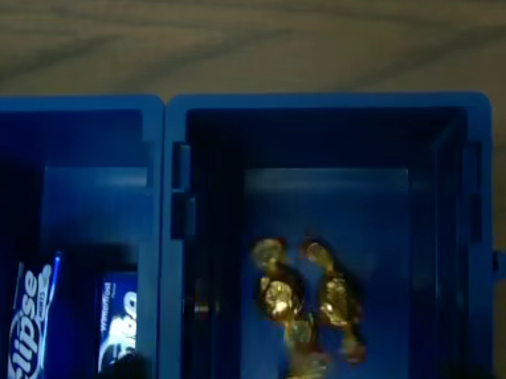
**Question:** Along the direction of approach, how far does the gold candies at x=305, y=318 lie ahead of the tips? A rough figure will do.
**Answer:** I'd say 3 in.

